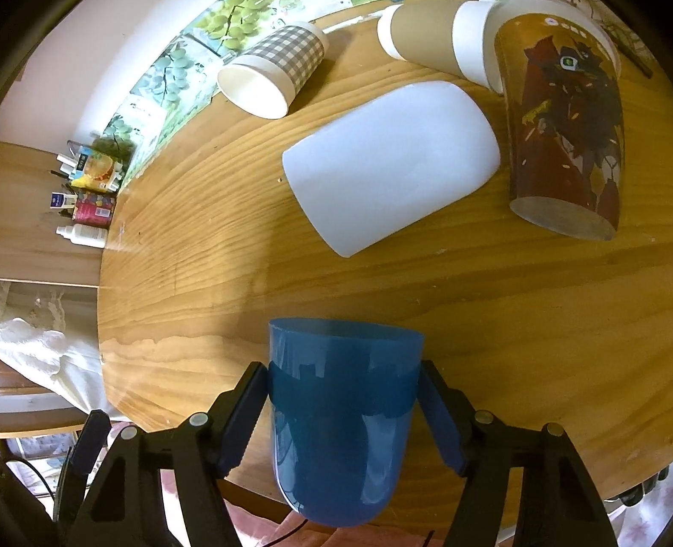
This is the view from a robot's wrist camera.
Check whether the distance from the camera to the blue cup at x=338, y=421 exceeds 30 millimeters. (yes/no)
Yes.
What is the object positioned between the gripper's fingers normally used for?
Holding drinks
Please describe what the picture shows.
The picture shows a black gripper with a blue cup between its fingers at a wooden table, on which several other cups, including white, checkered and printed ones, are lying.
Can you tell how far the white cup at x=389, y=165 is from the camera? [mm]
98
